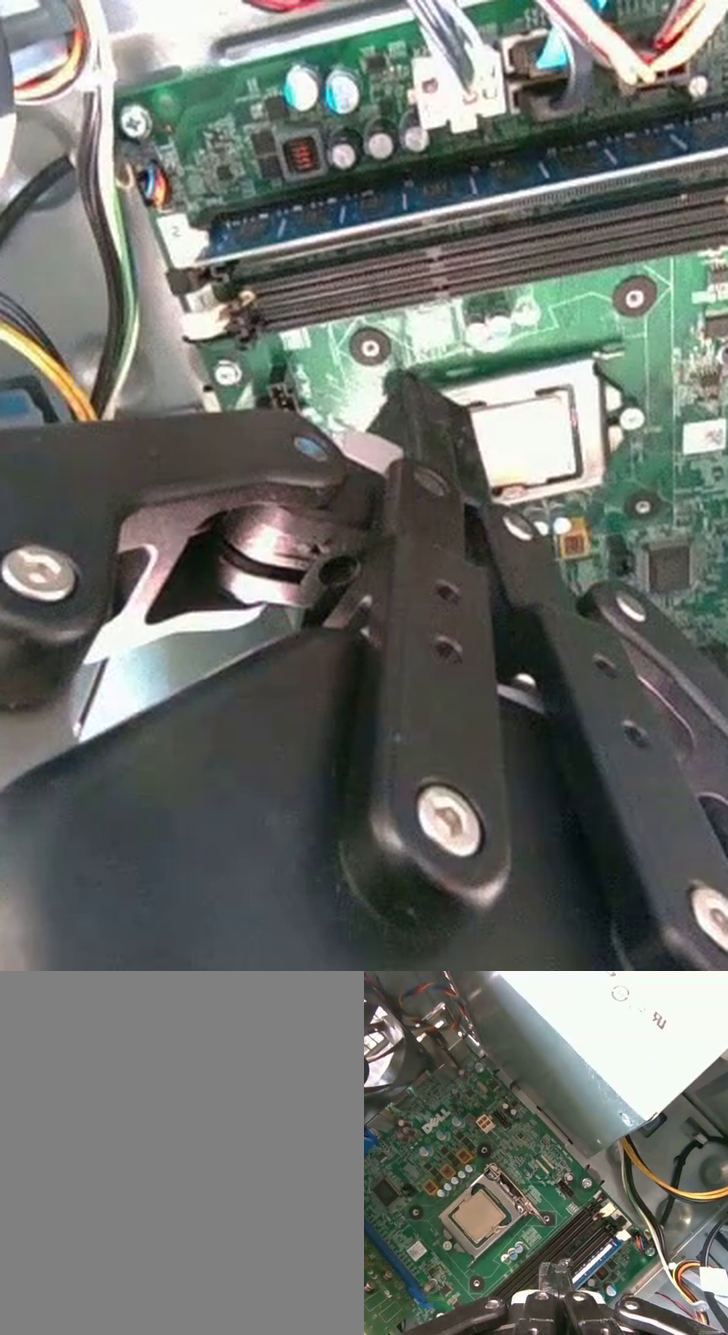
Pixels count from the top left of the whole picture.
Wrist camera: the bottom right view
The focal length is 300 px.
**How far is the grey power supply at (635,1032) from the cpu at (480,1217)? Reply in plain English.**
The cpu at (480,1217) lies at a distance from the grey power supply at (635,1032) of about 17.7 cm.

**Quick one: the cpu at (480,1217) nearer the lens than the grey power supply at (635,1032)? (yes/no)**
no

**I'd like to know the distance between the surface at (512,1226) and the metal-framed socket at (515,1191). Reply in plain English.**
Measured point to point, the surface at (512,1226) and the metal-framed socket at (515,1191) are 2.8 cm apart.

**What's the distance between the surface at (648,1059) and the surface at (624,1195)? Reply in plain English.**
The actual distance between the surface at (648,1059) and the surface at (624,1195) is close to 16.1 cm.

**checking depth order, the metal-framed socket at (515,1191) or the surface at (648,1059) nearer the camera? Reply in plain English.**
Comparing the metal-framed socket at (515,1191) with the surface at (648,1059), the nearer to the camera is the surface at (648,1059).

**what depth is the surface at (624,1195) at
Reply in plain English.**
The camera sees the surface at (624,1195) at a depth of 25.1 cm.

